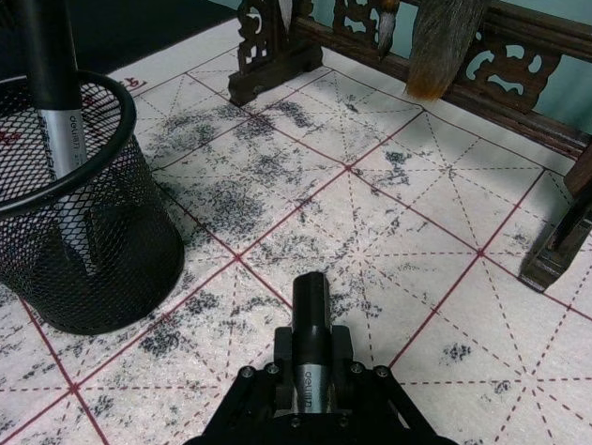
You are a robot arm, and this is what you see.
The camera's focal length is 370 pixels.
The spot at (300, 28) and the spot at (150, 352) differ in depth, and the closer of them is the spot at (150, 352).
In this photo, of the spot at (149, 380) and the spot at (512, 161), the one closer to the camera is the spot at (149, 380).
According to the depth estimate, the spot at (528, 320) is 7 in from the camera.
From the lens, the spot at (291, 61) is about 13 in away.
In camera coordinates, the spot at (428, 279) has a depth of 8 in.
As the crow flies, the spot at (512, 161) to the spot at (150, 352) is 10 in.
